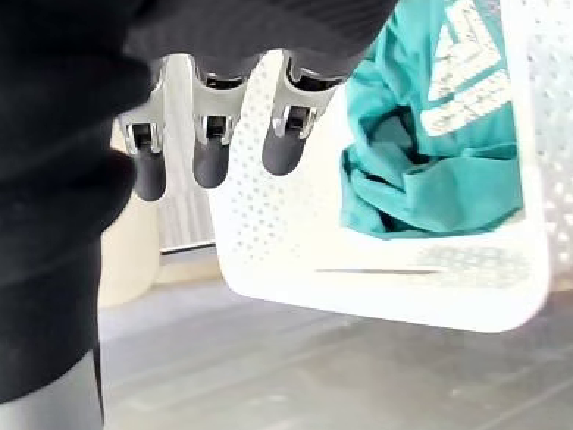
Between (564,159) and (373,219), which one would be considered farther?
(373,219)

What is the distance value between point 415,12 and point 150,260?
337mm

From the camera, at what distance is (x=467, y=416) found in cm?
27.4

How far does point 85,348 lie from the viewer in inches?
2.53

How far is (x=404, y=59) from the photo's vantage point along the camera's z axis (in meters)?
0.293

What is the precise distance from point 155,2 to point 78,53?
0.016 m

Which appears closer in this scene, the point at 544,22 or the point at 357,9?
the point at 357,9

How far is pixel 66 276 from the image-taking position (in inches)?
2.20

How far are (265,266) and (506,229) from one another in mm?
172

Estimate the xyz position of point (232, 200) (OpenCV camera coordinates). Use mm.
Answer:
(-45, -12, 369)

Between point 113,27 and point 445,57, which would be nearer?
point 113,27

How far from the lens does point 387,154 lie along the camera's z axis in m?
0.311

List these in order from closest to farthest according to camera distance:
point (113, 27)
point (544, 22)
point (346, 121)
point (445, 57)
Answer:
point (113, 27)
point (544, 22)
point (445, 57)
point (346, 121)

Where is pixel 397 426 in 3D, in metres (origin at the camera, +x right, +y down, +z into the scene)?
(0.064, 0.126, 0.275)

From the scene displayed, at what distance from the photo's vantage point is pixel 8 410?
0.184 ft

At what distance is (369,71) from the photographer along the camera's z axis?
30.8 cm

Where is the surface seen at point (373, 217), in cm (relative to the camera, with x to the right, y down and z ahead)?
(6.0, 0.2, 32.9)

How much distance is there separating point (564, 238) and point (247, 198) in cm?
22.8

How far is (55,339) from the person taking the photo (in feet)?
0.188

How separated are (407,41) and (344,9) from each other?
228mm

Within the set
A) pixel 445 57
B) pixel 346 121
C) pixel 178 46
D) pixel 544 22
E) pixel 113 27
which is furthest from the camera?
pixel 346 121

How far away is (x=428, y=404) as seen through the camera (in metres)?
0.292
